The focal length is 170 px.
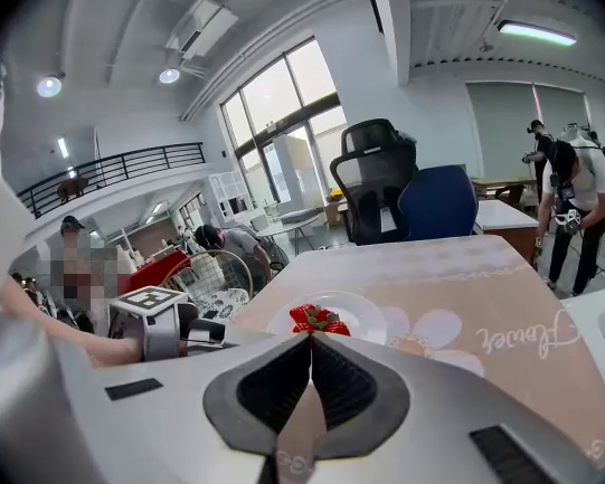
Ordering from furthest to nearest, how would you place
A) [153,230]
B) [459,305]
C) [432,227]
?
[153,230] → [432,227] → [459,305]

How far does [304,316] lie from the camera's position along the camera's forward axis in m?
0.18

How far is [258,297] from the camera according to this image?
415 mm

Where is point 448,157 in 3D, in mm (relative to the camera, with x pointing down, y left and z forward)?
(-1560, -2592, 2240)

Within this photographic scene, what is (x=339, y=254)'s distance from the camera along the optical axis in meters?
0.51

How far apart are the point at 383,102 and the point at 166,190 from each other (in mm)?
5833

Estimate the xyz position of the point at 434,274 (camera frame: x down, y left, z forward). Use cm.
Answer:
(6.3, -26.1, 27.6)

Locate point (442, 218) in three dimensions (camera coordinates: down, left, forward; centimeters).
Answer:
(-12.8, -71.8, 71.0)

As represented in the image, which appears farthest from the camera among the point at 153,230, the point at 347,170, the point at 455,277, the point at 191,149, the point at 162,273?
the point at 153,230

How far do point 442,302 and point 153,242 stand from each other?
298.07 inches

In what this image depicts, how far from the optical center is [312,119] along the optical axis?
3521 mm

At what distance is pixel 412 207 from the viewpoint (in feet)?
2.76

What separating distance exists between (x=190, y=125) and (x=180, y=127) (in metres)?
0.38

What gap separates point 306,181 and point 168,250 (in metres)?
2.62

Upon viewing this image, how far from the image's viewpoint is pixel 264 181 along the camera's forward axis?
459.9 cm

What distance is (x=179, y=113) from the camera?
4074 millimetres

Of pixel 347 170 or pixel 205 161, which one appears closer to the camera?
pixel 347 170

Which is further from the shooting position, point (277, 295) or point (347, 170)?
point (347, 170)

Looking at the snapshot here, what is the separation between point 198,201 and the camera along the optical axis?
201.57 inches

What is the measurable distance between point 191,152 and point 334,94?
4532 mm

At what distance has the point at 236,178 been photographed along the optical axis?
4.04 meters

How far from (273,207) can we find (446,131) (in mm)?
4126
